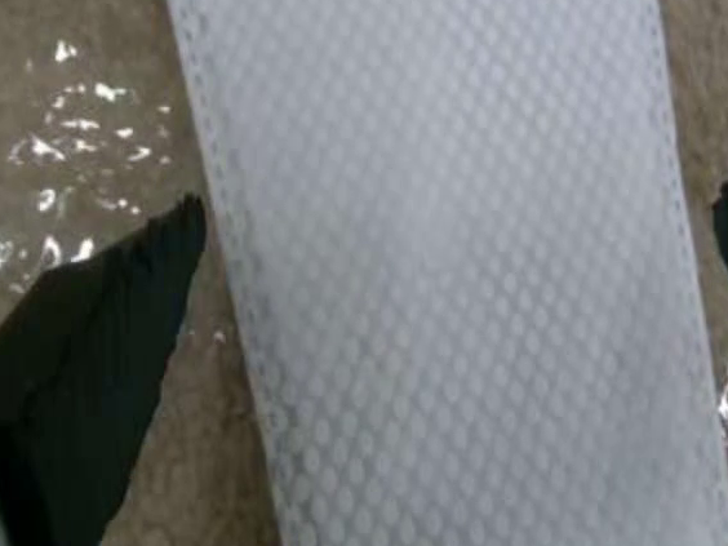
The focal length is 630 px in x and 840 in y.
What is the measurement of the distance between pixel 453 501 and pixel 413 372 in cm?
2.1

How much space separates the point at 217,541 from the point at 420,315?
5.3 centimetres

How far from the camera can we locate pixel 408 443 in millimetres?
127

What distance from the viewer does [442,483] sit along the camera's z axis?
0.414ft

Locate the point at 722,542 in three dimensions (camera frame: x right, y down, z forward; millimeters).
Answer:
(76, 43, 129)

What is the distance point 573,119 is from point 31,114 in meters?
0.118

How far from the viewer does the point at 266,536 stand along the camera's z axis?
13.2cm

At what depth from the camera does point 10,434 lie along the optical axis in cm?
7.2

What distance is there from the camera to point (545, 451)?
0.128 meters

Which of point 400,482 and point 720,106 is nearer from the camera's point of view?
point 400,482

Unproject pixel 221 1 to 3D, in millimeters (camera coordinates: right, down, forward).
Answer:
(-30, -44, 136)

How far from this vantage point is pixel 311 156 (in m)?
0.132

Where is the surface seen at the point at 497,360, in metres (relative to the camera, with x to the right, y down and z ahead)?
(0.028, 0.014, 0.130)

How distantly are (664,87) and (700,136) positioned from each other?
1.5 cm

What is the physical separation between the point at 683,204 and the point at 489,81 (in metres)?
0.049

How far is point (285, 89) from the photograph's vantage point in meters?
0.134

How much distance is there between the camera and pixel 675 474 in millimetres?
130

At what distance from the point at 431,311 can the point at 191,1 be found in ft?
0.234

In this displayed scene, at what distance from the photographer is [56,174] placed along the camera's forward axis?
0.451 ft
